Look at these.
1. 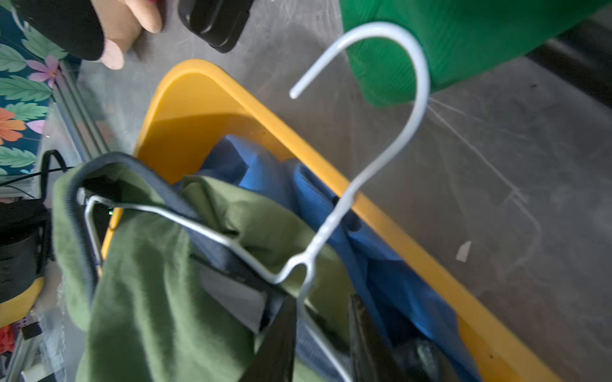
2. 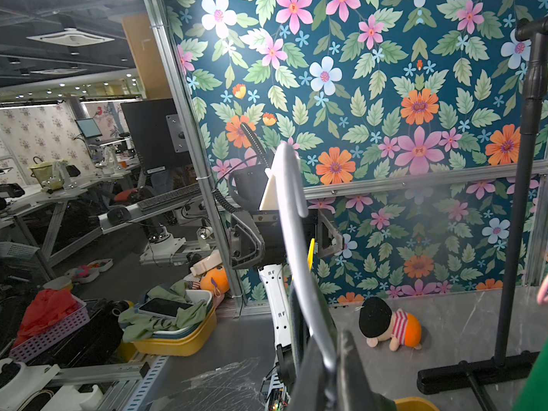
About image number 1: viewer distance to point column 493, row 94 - 127 millimetres.
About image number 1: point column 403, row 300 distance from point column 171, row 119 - 202 millimetres.
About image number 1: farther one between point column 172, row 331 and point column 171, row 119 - Point column 171, row 119.
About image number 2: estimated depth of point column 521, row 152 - 367 millimetres.
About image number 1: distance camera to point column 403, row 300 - 124 millimetres.
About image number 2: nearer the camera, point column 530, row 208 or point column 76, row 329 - Point column 530, row 208.
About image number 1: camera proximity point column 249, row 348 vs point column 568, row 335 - Point column 249, row 348.
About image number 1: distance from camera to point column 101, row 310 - 113 millimetres.
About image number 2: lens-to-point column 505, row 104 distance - 589 millimetres.
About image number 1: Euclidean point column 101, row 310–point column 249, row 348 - 106 millimetres.
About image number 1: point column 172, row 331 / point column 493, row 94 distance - 216 millimetres.
